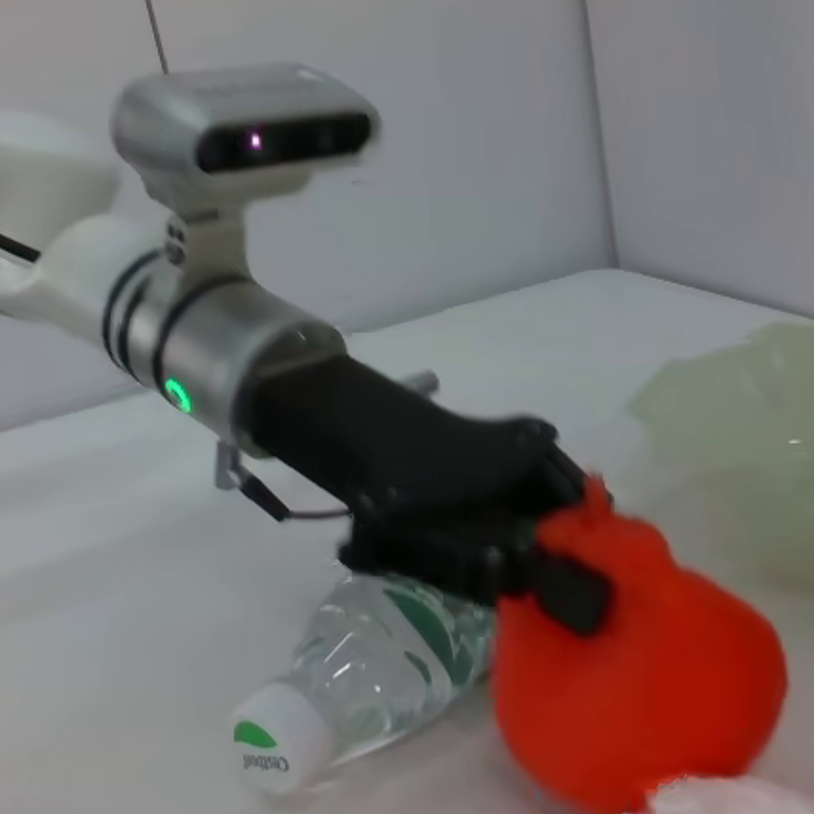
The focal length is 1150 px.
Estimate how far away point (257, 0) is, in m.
0.871
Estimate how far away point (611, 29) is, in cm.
91.7
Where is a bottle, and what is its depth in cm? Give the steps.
Pixel: (392, 649)
Endpoints: (307, 633), (406, 732)
Apparent size = sqrt((406 - 307)**2 + (732 - 633)**2) = 140 px
True size ~ 4.9 cm
Distance = focal length * true size / apparent size = 1150 * 4.9 / 140 = 40.2 cm
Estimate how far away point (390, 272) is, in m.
0.978
